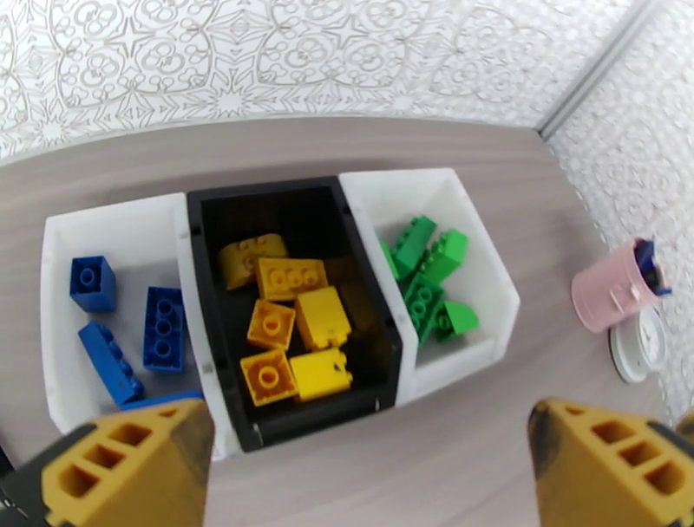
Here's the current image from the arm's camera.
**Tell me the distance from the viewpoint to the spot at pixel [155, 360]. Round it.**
around 23 cm

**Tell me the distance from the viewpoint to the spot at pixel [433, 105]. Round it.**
around 52 cm

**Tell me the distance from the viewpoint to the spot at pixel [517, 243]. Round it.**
around 44 cm

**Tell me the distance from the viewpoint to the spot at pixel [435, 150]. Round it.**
around 47 cm

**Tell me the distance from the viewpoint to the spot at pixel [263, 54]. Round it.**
around 35 cm

